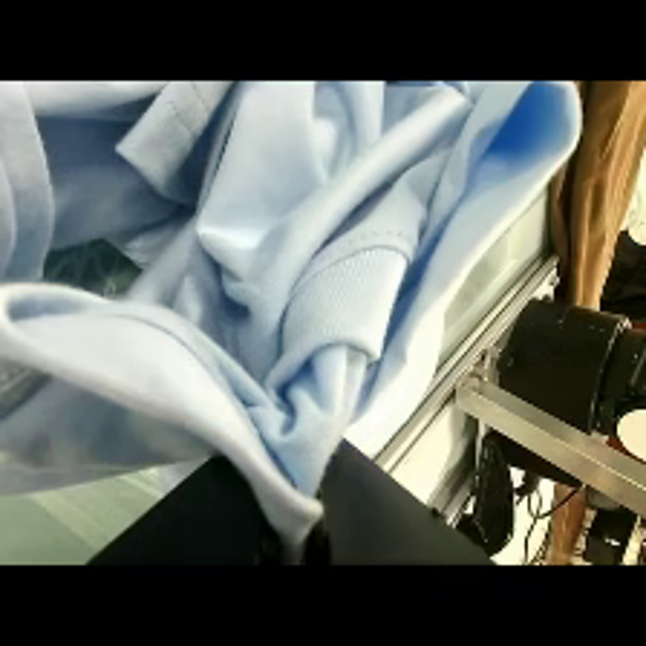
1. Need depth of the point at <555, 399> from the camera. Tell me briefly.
Along the camera's viewing axis, the point at <555, 399> is 50.0 cm out.
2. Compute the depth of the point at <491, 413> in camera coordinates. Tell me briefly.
Relative to the camera, the point at <491, 413> sits at a depth of 47.0 cm.
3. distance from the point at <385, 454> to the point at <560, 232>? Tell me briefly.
The point at <385, 454> and the point at <560, 232> sit about 32.2 cm from each other.
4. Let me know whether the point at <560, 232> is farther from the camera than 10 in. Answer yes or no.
Yes
